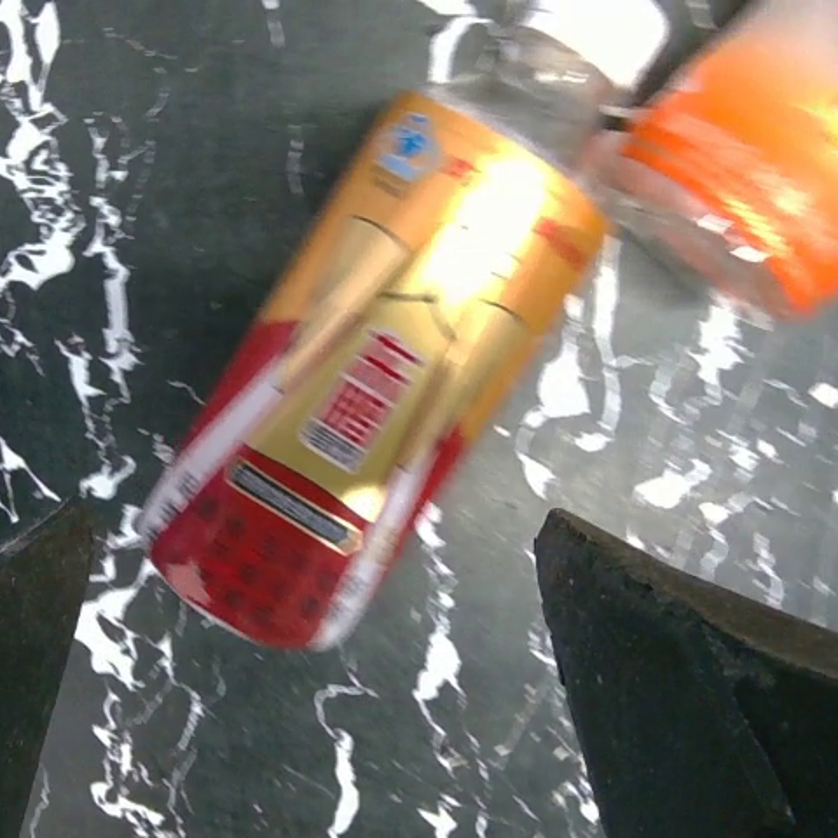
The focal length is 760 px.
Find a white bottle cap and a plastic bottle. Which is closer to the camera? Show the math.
White bottle cap: at (603, 35), depth ≈ 20.9 cm
Plastic bottle: at (407, 315), depth ≈ 17.6 cm
Depths: 17.6 < 20.9
Answer: plastic bottle
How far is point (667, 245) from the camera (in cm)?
20.7
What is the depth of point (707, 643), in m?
0.08
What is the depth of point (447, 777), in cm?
28.6
